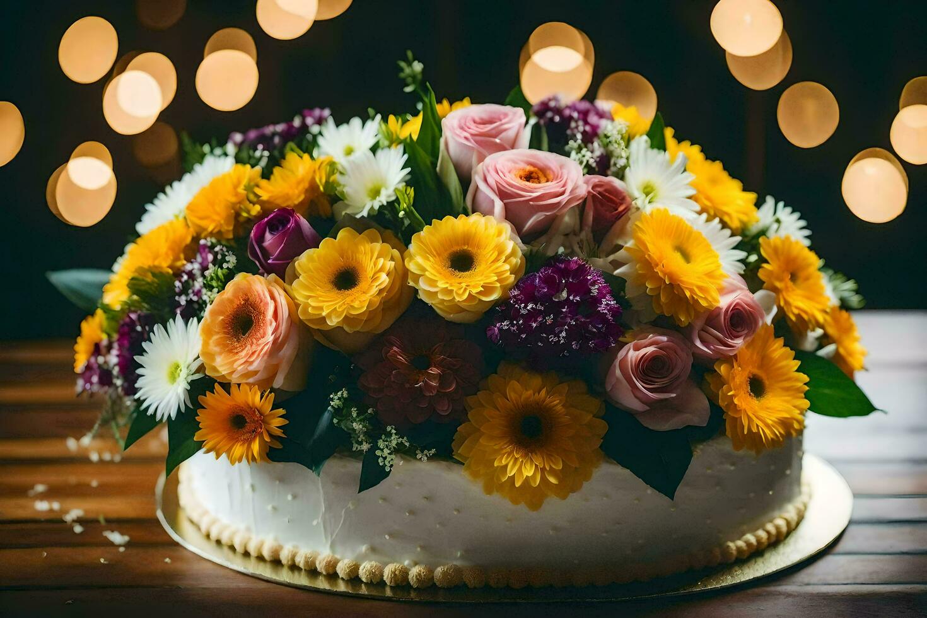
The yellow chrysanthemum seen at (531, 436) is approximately 6 centimeters in width.
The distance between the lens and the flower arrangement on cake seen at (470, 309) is 52 centimeters.
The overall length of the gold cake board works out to 28 centimeters.
